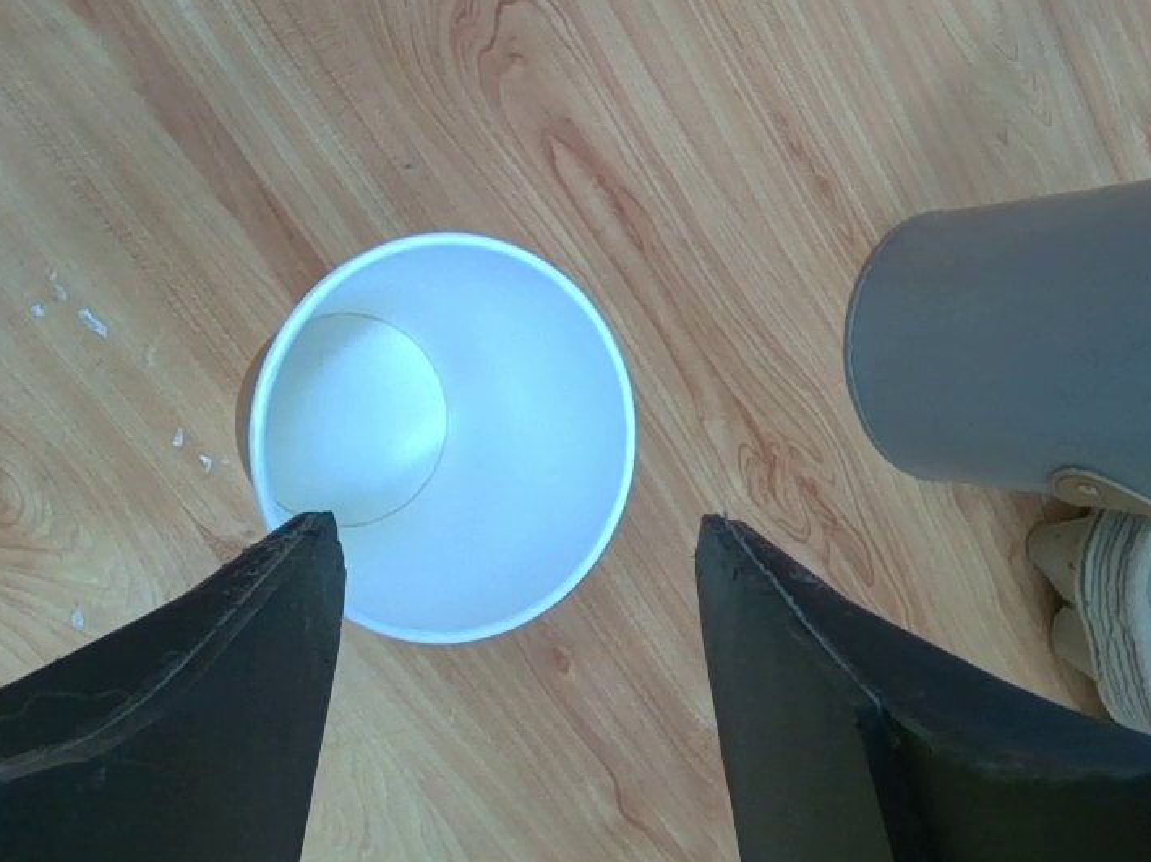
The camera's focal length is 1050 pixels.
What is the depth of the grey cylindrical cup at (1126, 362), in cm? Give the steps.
Actual span ~ 9.7 cm
Opposite edges: (1126, 185), (1127, 505)
Apparent span = sqrt((1127 - 1126)**2 + (505 - 185)**2) = 320 px
Depth = focal length * actual span / apparent span = 1050 * 9.7 / 320 = 31.8 cm
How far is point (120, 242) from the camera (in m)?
0.28
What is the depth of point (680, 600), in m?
0.36
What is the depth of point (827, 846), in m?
0.09
